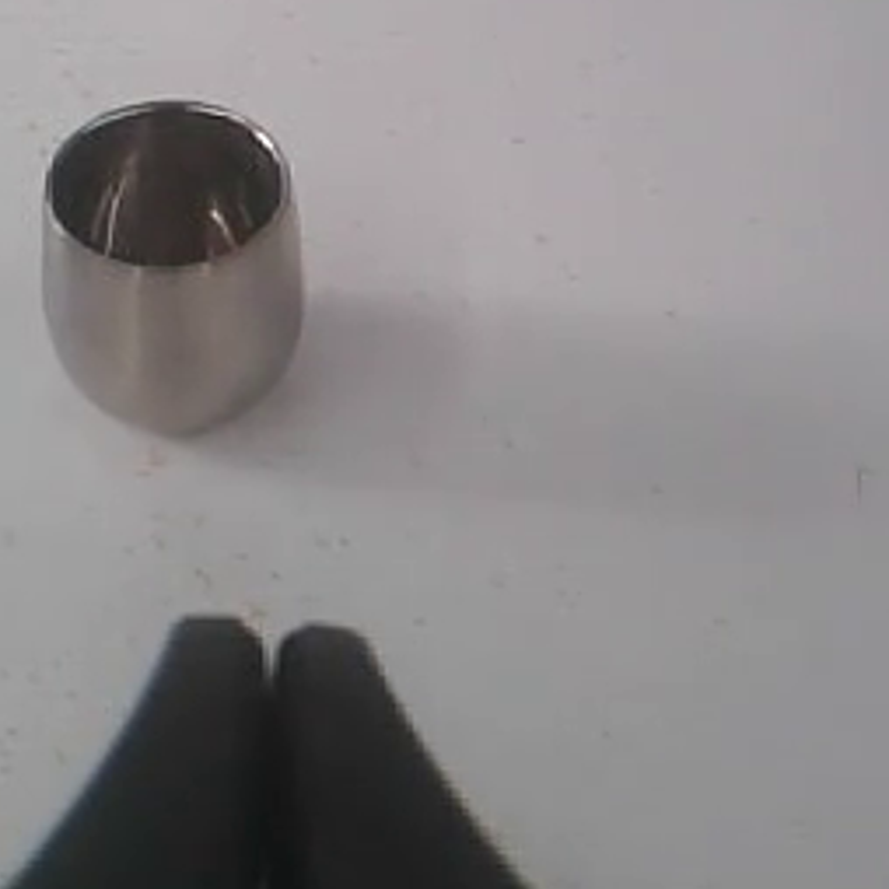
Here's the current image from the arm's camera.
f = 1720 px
Does the smooth round steel cup at (152,218) measure less than 3.4 cm from side to side? (yes/no) No.
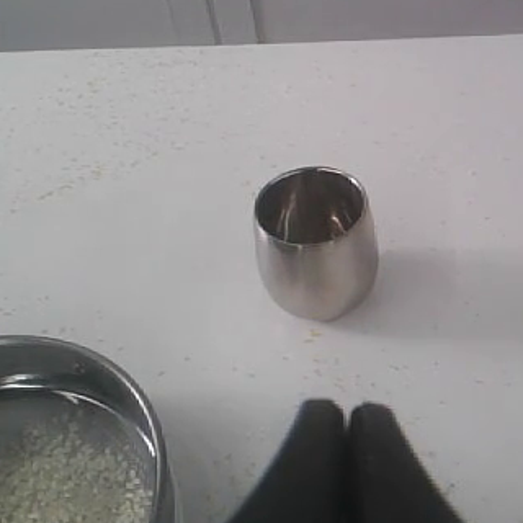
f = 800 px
Does the small steel cup at (312,221) measure less than 3 cm from side to side? (yes/no) No.
